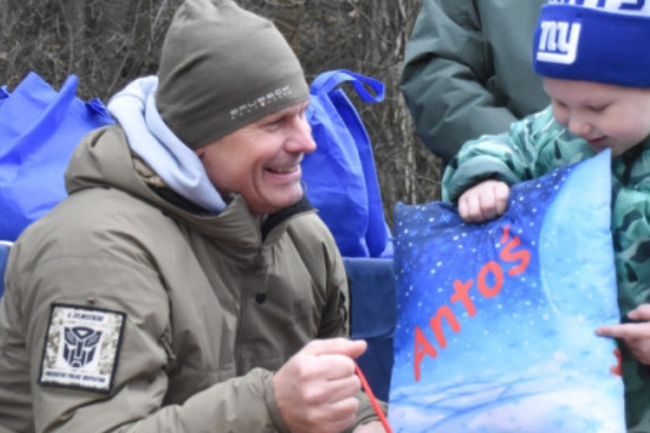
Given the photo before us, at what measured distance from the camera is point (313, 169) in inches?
138

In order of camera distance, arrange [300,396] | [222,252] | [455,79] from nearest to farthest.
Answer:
1. [300,396]
2. [222,252]
3. [455,79]

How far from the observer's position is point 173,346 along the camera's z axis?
251cm

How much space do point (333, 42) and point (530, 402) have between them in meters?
7.78

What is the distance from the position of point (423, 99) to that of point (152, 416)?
132 centimetres

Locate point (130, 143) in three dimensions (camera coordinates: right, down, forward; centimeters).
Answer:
(-37, -14, 260)

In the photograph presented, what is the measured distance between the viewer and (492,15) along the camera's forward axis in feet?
11.0

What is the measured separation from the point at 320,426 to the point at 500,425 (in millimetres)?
303

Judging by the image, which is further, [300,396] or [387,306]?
[387,306]

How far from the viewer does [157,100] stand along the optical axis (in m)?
2.63

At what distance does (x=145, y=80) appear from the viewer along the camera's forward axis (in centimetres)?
276

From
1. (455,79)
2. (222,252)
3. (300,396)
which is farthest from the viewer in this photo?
(455,79)

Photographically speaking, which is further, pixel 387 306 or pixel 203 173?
pixel 387 306

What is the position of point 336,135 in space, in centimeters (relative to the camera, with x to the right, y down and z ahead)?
(3, -21, 351)

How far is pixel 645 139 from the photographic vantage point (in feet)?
8.03

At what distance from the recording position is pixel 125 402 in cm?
232

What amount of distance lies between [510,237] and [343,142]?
119cm

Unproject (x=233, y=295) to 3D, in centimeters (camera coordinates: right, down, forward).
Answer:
(-18, 16, 269)

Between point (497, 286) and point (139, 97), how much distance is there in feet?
2.73

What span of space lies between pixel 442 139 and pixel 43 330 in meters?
1.24

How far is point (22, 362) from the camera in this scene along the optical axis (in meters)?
2.52

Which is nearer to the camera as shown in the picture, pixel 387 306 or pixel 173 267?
pixel 173 267

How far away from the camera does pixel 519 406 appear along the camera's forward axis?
7.36 feet
